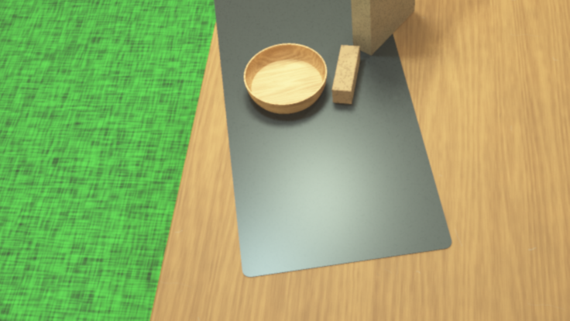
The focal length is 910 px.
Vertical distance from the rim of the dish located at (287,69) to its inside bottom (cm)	2.2
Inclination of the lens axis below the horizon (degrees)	52
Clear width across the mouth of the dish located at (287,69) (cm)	10.0
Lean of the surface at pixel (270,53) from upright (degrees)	11
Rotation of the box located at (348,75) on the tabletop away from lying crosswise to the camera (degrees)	79
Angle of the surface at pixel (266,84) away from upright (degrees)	90
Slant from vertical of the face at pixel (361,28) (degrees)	0
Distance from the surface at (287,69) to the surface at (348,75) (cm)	8.7
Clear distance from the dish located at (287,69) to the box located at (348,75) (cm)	1.0
